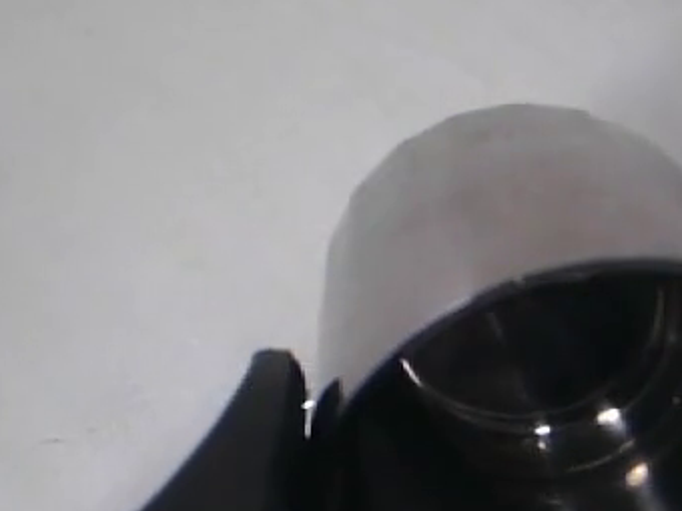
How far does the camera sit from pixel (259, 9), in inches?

I'd say 10.4 inches.

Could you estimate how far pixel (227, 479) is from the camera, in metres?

0.086 metres.

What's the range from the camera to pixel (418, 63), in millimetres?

257 millimetres.

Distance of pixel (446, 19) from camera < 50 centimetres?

yes

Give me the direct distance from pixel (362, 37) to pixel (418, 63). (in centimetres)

Roughly 1.7 centimetres in a straight line.

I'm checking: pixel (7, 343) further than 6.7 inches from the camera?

yes

